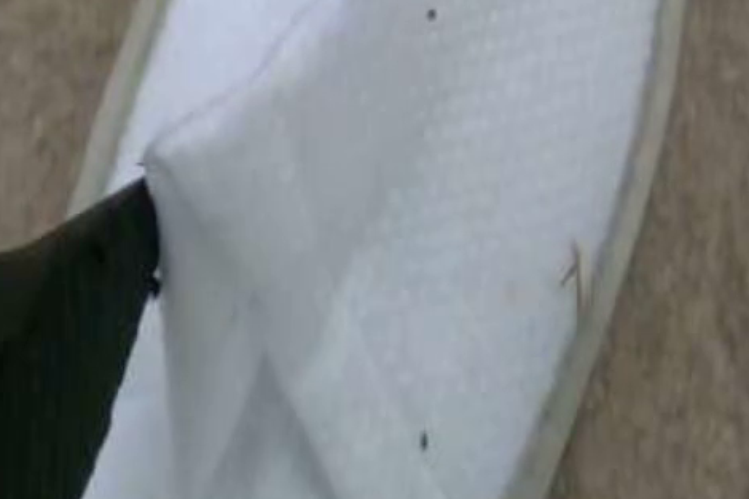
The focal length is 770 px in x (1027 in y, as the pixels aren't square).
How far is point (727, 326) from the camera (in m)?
0.162
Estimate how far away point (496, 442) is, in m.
0.140
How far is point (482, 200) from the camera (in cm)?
14.3
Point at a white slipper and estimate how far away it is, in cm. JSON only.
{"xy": [389, 91], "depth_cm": 13.5}
